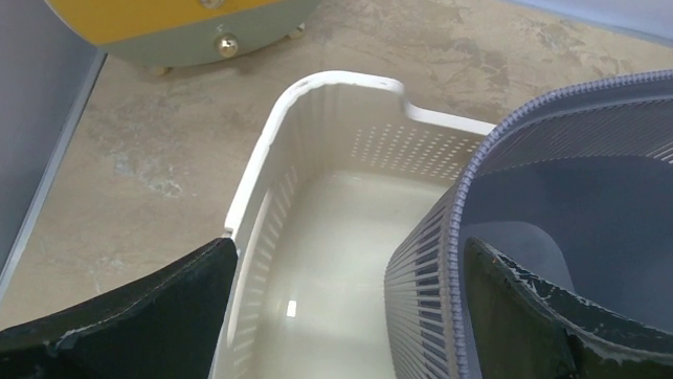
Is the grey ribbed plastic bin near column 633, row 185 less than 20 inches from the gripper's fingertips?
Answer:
Yes.
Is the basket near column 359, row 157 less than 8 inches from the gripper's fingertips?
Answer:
No.
